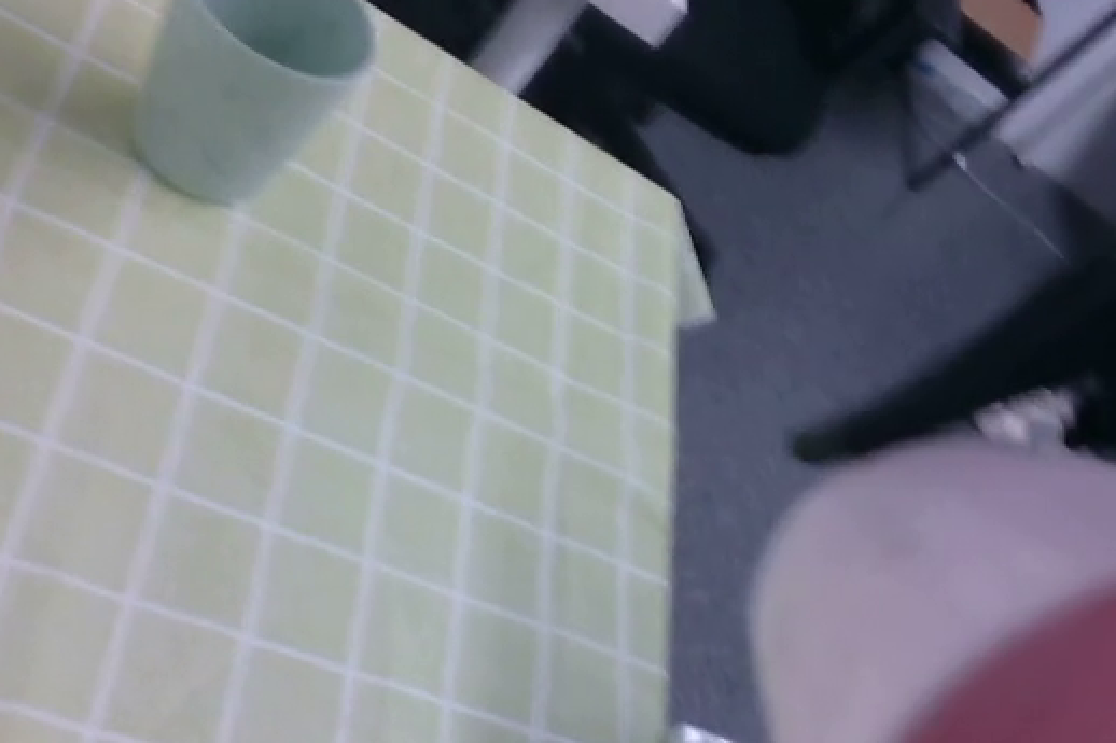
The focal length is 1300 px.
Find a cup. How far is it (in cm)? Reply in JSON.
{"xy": [250, 74], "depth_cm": 51.2}
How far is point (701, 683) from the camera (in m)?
1.441
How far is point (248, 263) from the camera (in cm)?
57.6
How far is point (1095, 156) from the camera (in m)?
2.852
